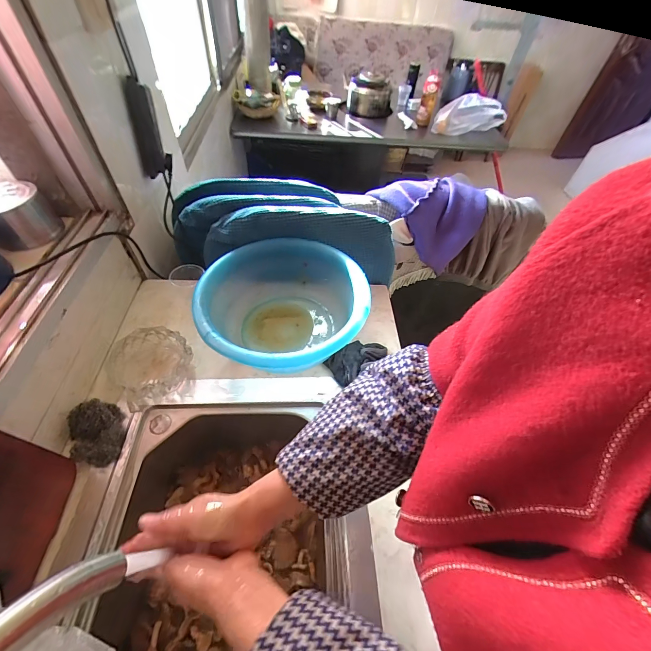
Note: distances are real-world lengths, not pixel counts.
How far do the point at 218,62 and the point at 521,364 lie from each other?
2169mm

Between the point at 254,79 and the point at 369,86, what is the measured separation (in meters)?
0.886

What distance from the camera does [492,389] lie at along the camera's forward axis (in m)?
0.223

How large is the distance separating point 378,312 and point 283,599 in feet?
1.752

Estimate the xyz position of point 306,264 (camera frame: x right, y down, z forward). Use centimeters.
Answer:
(-4.1, -13.3, 68.7)

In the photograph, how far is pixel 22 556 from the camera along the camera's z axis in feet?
1.206

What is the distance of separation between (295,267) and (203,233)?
0.222 m

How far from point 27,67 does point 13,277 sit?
0.314 meters

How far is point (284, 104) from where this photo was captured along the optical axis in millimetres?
1951

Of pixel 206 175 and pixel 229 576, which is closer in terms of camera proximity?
pixel 229 576

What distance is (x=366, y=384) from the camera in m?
0.357

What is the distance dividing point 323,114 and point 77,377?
1.933 meters

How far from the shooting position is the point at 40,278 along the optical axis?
51.4 centimetres

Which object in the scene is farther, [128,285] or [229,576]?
[128,285]

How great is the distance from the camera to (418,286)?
1040 mm

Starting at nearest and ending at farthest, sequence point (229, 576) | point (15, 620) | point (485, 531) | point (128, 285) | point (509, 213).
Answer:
1. point (15, 620)
2. point (485, 531)
3. point (229, 576)
4. point (128, 285)
5. point (509, 213)

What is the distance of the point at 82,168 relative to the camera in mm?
581

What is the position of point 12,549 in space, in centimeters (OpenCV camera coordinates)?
(-36.1, 25.9, 36.3)

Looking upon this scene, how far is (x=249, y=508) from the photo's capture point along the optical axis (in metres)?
0.323

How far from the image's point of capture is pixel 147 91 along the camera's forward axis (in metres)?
0.682

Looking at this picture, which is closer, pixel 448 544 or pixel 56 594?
pixel 56 594

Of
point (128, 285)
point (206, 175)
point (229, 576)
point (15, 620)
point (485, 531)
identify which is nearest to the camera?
point (15, 620)

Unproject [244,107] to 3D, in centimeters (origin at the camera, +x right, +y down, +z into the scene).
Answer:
(-44.7, -120.8, 173.6)
